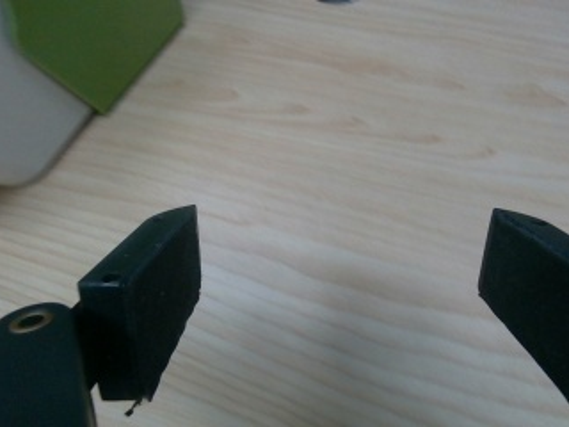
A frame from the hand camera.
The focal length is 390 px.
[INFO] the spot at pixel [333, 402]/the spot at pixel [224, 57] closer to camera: The spot at pixel [333, 402].
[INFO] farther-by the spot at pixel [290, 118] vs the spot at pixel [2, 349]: 19cm.
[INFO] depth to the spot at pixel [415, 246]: 19cm.
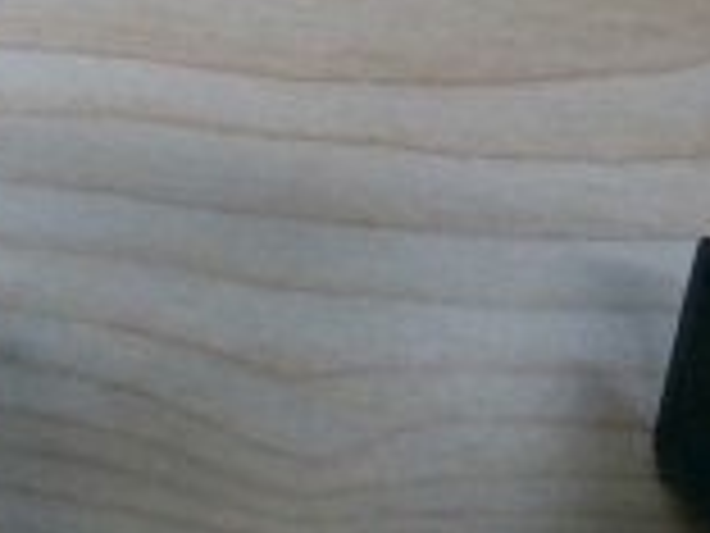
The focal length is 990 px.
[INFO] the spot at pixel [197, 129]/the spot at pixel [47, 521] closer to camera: The spot at pixel [47, 521].
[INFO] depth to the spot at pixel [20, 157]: 11cm.
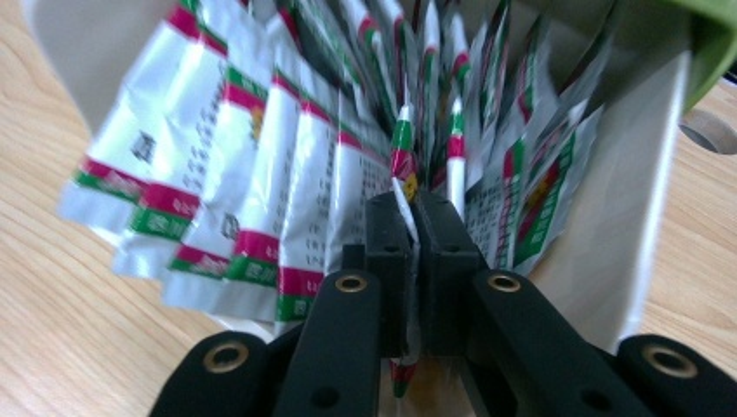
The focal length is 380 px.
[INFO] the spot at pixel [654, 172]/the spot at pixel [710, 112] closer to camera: The spot at pixel [654, 172].
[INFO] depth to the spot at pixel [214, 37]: 11cm.
